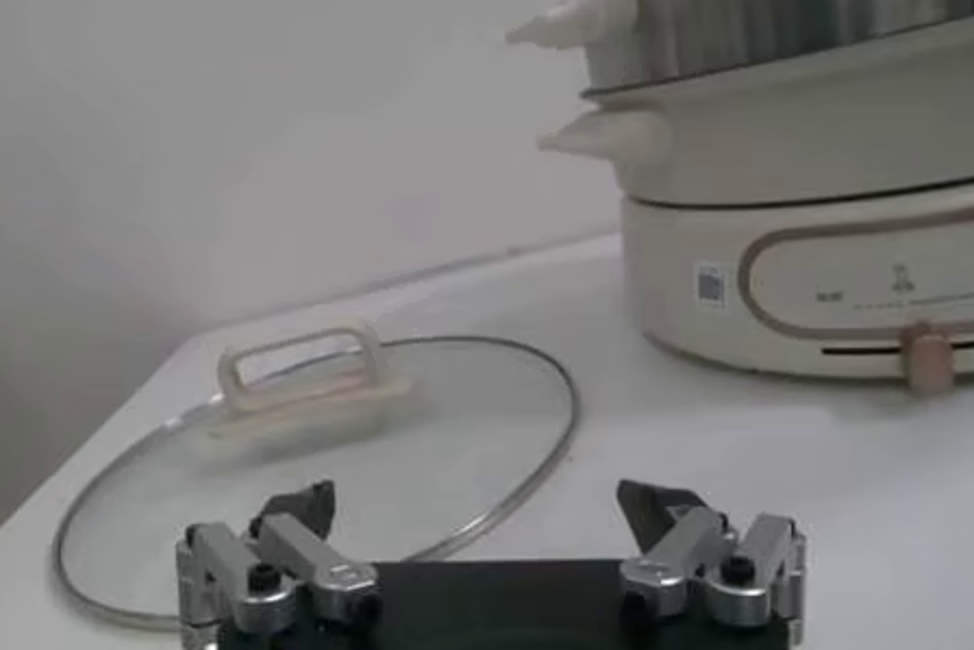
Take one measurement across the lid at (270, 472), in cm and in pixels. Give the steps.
Actual size: about 29.3 cm
Endpoints: (59, 529), (576, 390)
Size in pixels = sqrt((576 - 59)^2 + (529 - 390)^2) = 535 px
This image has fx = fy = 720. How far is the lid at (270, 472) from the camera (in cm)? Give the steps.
Depth = focal length * actual size / size in pixels = 720 * 29.3 / 535 = 39.4 cm
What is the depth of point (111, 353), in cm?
76.6
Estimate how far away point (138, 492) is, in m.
0.41
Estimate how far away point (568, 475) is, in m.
0.32
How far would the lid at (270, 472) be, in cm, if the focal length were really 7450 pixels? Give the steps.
Depth = focal length * actual size / size in pixels = 7450 * 29.3 / 535 = 408.0 cm
